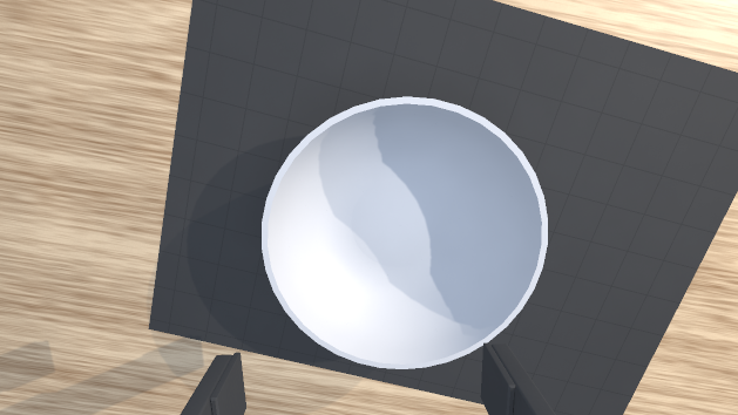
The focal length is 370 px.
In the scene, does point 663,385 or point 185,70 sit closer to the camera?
point 185,70

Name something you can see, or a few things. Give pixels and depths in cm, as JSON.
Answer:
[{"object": "bowl", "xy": [404, 232], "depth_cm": 21.4}]

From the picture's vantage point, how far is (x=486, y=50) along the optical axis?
194 millimetres

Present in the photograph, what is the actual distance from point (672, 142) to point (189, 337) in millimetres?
311

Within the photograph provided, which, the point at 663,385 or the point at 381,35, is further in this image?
the point at 663,385

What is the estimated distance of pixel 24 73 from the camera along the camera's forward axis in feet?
0.643

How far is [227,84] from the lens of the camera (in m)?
0.198

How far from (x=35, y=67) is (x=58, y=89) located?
15 millimetres

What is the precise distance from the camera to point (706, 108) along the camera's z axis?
0.662 ft

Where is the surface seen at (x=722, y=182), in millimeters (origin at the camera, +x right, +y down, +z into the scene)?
(203, -15, 212)

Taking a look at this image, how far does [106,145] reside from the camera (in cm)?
20.6

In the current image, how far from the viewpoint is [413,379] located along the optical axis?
24.2 centimetres

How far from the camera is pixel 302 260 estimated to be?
0.200m

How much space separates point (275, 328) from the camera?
0.233m

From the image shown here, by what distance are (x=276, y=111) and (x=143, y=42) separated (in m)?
0.077

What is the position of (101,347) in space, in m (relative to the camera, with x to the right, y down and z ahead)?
(-0.174, 0.091, 0.236)

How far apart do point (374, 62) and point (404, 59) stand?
16 mm
